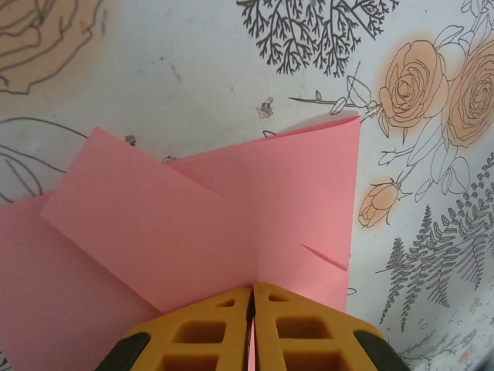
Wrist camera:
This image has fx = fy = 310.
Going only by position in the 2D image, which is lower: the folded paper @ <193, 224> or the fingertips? the fingertips
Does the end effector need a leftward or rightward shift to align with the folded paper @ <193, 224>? left
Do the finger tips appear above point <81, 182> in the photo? no
